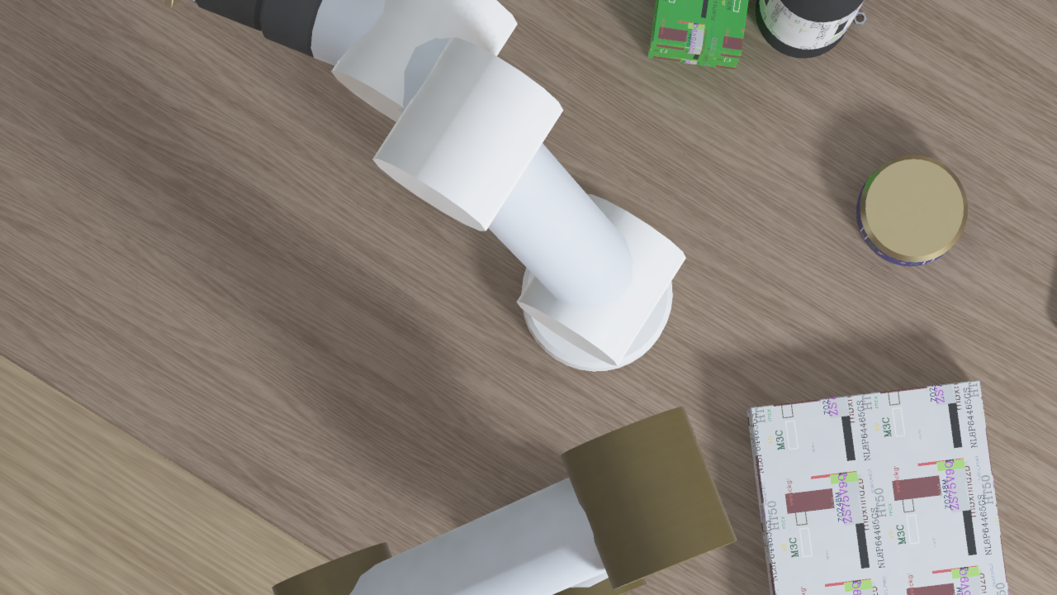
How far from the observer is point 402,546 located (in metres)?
2.699

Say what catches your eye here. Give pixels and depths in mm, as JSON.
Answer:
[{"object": "can", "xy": [912, 210], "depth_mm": 2700}]

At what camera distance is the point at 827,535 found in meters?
2.668

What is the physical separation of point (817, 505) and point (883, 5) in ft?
1.335

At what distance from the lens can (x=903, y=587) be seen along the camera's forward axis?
8.742ft

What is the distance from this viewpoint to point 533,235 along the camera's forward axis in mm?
2411

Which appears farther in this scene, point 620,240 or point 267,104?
point 267,104

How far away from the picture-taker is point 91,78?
8.979 feet

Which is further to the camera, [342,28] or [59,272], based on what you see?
[59,272]

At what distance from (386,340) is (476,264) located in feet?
0.305

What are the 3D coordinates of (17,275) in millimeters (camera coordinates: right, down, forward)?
(-402, -17, 2718)

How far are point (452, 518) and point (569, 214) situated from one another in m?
0.372

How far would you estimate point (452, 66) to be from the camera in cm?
229.2

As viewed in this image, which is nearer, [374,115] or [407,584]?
[407,584]

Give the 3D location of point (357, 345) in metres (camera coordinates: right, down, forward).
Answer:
(-0.134, 0.038, 2.716)

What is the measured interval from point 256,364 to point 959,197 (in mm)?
567

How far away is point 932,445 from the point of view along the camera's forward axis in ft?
8.783

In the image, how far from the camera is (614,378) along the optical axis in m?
2.717
